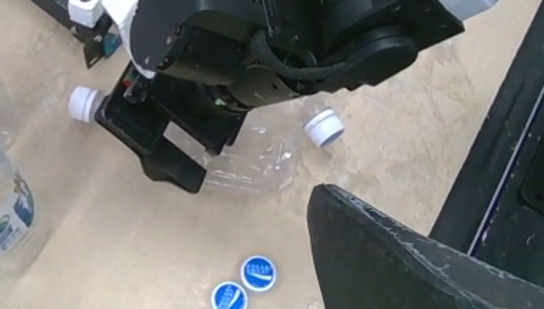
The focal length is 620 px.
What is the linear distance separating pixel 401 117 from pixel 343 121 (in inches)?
2.18

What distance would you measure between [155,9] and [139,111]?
0.114 metres

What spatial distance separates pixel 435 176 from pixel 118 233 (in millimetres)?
291

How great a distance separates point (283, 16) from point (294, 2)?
16mm

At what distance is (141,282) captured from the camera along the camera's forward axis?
1.713 feet

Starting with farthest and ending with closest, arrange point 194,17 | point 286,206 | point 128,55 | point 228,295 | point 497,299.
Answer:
point 128,55 → point 286,206 → point 228,295 → point 194,17 → point 497,299

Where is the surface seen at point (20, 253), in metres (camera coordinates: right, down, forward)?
(-0.216, 0.087, 0.514)

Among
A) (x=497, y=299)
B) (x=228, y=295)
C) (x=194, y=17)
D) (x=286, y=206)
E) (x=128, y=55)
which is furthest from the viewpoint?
(x=128, y=55)

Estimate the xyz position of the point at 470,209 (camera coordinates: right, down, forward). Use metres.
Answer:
(0.170, 0.046, 0.595)

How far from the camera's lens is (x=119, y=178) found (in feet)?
1.815

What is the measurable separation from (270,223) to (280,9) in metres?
0.259

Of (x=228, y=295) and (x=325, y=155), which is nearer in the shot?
(x=228, y=295)

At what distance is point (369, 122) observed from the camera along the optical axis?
61.3 centimetres

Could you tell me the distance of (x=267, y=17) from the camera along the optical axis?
13.17 inches

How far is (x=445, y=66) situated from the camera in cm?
65.0

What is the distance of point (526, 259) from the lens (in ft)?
1.905

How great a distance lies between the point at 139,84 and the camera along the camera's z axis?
42.2cm

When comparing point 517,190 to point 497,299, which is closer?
point 497,299

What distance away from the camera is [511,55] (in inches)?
26.29

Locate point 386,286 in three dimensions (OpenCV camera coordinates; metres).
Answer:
(0.018, 0.021, 0.107)

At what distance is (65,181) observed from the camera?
543mm

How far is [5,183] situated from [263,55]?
0.640 ft
